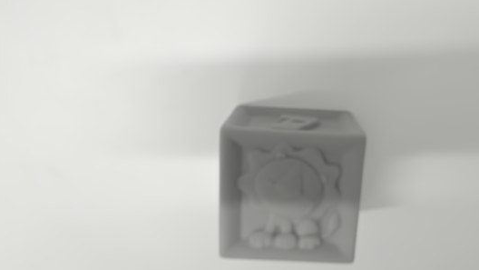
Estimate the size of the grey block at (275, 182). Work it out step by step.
Real span ≈ 5.4 cm
Opposite edges: (221, 180), (360, 186)
Span in pixels = √((360 - 221)² + (186 - 180)²) = 139 px
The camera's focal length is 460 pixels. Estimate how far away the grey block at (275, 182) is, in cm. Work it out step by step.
Distance = focal length · real span / span in pixels = 460 · 5.4 / 139 = 17.9 cm
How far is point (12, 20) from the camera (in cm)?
20.7
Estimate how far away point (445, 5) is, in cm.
20.4
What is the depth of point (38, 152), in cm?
22.5
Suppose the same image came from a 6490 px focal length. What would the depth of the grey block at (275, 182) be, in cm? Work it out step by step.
Distance = focal length · real span / span in pixels = 6490 · 5.4 / 139 = 252.1 cm
